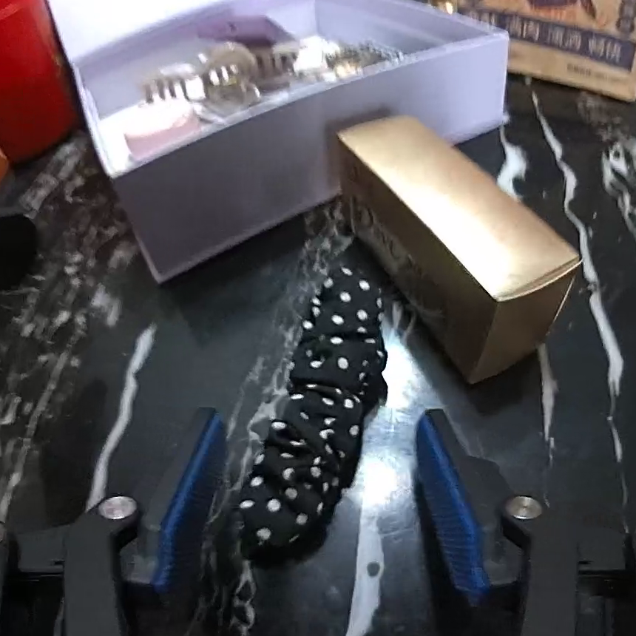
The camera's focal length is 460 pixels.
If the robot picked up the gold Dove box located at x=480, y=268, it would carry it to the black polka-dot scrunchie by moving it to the left in the frame.
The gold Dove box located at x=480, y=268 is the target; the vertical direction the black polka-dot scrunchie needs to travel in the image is up.
